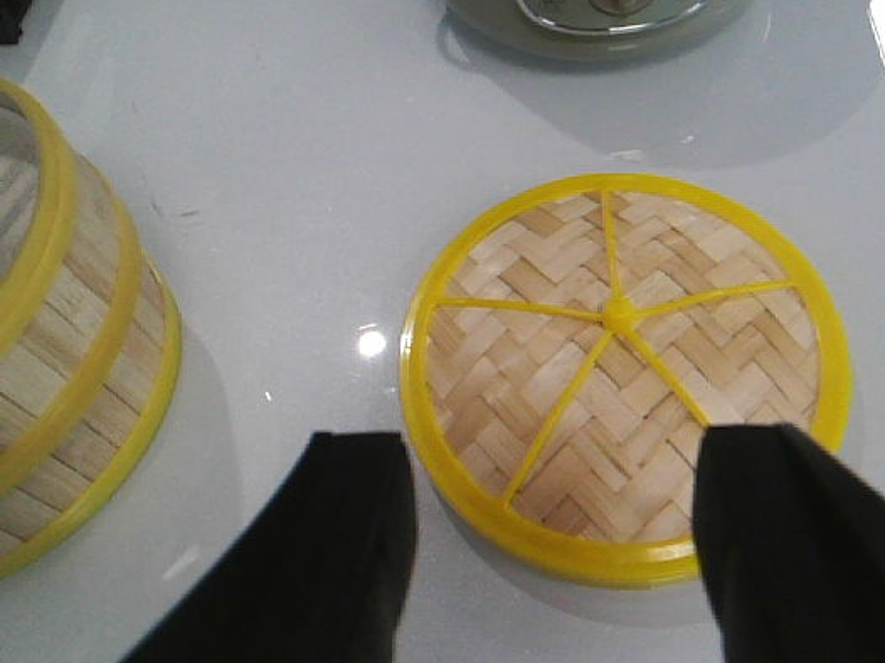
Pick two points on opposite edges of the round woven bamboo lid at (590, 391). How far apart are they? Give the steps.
Physical size ≈ 21.7 cm
Edges: (459, 510), (771, 228)
Size in the image = √((771 − 459)² + (510 − 228)²) = 421 px
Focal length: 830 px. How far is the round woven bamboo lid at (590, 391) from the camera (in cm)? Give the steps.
Distance = focal length × physical size ÷ size in the image = 830 × 21.7 ÷ 421 = 42.8 cm
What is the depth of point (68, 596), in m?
0.379
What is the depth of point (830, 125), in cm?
50.8
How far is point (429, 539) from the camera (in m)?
0.382
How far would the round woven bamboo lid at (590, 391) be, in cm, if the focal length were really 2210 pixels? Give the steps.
Distance = focal length × physical size ÷ size in the image = 2210 × 21.7 ÷ 421 = 113.9 cm
